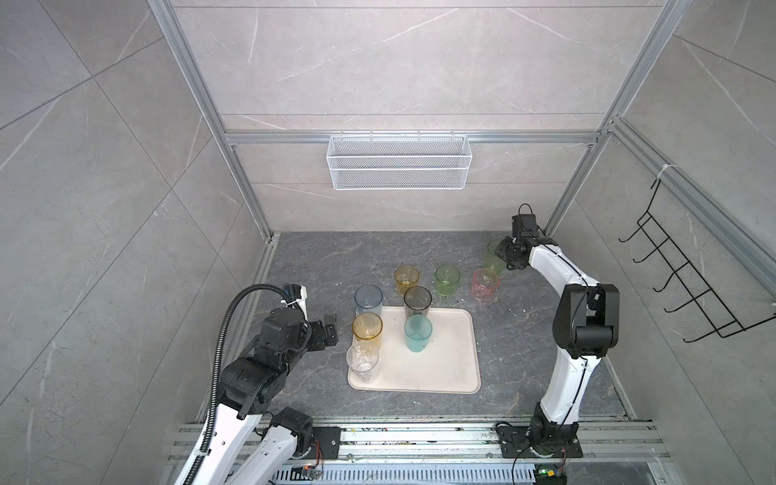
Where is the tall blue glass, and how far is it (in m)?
(369, 294), 0.874 m
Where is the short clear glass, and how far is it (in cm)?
(361, 363), 87.9 cm
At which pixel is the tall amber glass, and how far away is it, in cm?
(370, 324), 86.4 cm
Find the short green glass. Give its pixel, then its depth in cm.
(446, 278), 104.6 cm
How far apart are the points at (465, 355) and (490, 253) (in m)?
0.342
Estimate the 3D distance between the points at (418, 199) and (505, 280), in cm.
44.7
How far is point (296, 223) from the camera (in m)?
1.247
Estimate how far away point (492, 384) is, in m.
0.850
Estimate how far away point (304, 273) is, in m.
1.105
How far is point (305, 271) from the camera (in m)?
1.108
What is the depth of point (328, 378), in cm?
85.7
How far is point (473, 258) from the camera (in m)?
1.156
